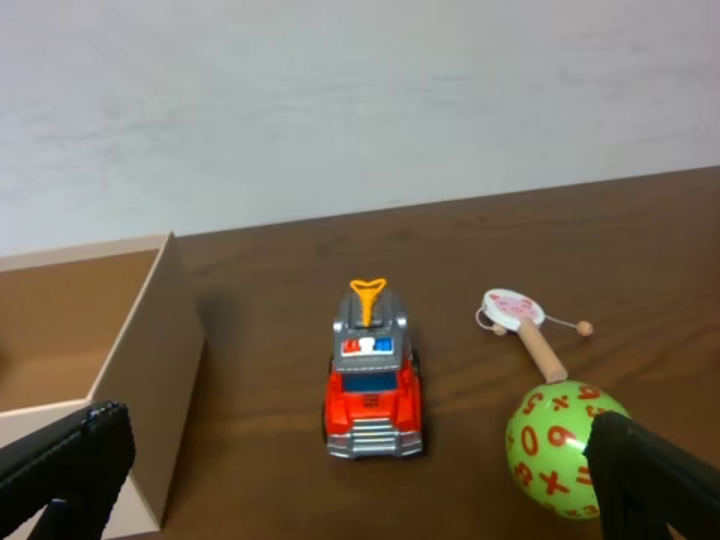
what's the real distance the spot at (65, 470) to the spot at (582, 440)

about 0.219 metres

Compare the spot at (128, 102) with the spot at (65, 470): which one is closer to the camera?

the spot at (65, 470)

Find the distance between the spot at (582, 440) and the camera.

about 0.227 metres

What depth would a depth sensor at the camera report for the spot at (542, 366)?

about 0.339 metres

Measure how far the spot at (516, 434) and the spot at (636, 339) are from each other.

about 0.178 metres

Judge whether the spot at (252, 365) lies more than 0.8 metres away from the camera. Reply YES or NO.

NO

camera to the spot at (636, 339) distance pls

about 0.369 metres

Range to the spot at (516, 434)?

about 0.250 metres

